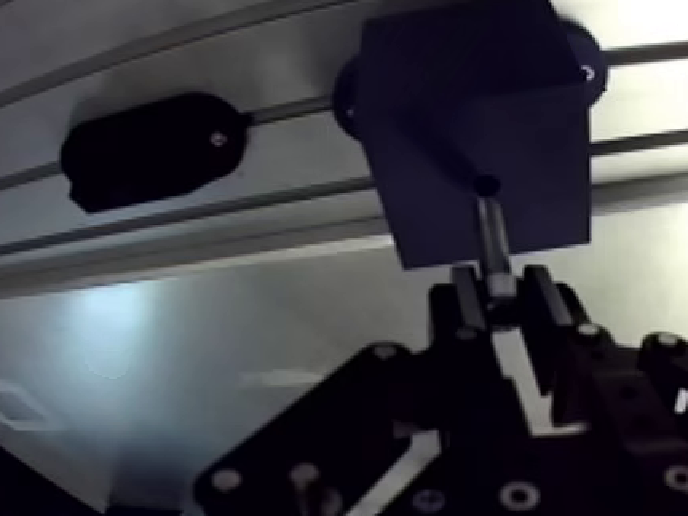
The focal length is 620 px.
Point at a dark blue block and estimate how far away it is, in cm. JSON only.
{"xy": [471, 123], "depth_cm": 19.2}
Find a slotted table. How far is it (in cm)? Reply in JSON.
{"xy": [278, 341], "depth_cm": 38.8}
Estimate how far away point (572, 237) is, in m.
0.225
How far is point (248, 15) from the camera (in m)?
0.242
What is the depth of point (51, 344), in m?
0.402
